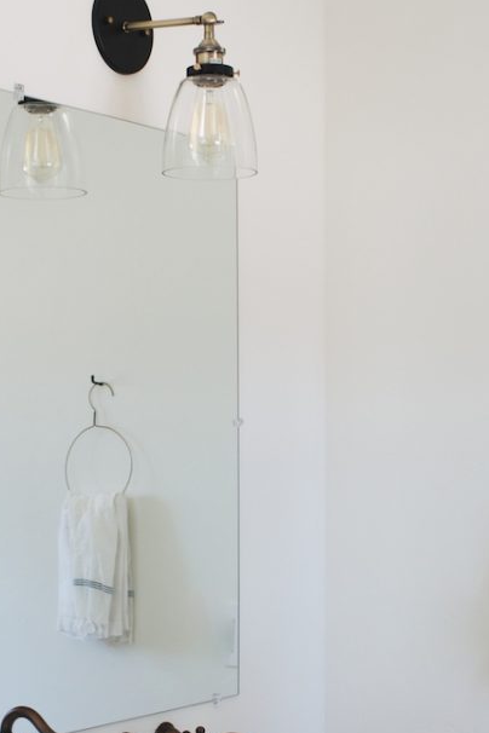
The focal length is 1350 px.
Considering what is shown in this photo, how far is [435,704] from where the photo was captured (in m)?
2.47

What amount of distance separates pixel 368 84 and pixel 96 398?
0.94 metres

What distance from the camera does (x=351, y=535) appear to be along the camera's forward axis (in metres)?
2.60

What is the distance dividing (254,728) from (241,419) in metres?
0.57

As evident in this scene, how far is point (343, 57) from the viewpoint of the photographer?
2.69 m

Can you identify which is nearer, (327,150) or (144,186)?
(144,186)

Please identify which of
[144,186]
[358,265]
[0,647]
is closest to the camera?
[0,647]

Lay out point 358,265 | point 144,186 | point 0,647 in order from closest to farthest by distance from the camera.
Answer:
point 0,647
point 144,186
point 358,265

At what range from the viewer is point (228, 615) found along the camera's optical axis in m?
2.38

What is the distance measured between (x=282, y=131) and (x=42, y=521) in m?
0.97

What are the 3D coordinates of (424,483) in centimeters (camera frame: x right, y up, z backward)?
(33, -22, -251)

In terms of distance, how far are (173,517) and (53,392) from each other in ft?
1.21

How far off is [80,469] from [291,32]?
40.4 inches

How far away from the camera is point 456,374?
97.8 inches

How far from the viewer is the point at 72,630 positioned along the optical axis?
2016 millimetres

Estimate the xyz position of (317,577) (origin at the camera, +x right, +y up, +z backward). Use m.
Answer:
(0.14, -0.41, -2.62)

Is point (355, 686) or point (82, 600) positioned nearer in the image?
point (82, 600)

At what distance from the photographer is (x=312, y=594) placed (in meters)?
2.60

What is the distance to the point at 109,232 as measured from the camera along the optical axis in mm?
2149

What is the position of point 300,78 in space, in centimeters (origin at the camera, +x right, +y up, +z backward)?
(11, 55, -264)

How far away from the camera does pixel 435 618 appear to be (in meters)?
2.48

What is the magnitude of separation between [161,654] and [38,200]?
30.5 inches

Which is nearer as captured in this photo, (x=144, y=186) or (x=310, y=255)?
(x=144, y=186)
